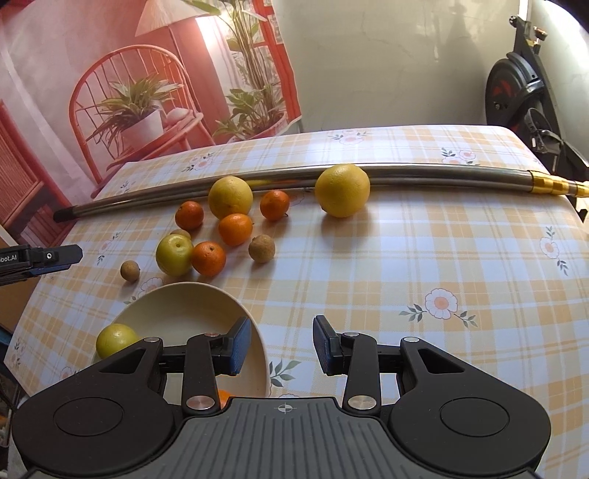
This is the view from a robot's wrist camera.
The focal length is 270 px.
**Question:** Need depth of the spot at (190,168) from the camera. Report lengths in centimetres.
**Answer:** around 48 centimetres

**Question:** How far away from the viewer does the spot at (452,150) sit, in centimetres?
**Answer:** around 34 centimetres

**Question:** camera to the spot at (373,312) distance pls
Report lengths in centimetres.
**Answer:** around 22 centimetres

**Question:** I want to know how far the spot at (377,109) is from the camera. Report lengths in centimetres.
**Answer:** around 119 centimetres

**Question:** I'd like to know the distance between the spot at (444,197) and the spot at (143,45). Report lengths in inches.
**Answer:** around 35 inches

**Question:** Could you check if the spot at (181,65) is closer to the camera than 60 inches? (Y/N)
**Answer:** Y

